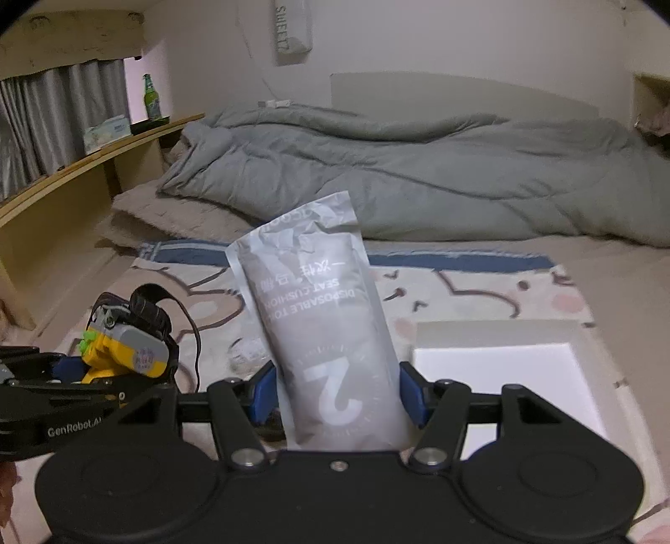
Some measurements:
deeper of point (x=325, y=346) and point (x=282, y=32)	point (x=282, y=32)
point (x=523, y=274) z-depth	54.7 cm
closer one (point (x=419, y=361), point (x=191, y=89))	point (x=419, y=361)
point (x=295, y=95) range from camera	104.8 cm
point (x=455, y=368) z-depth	40.6 cm
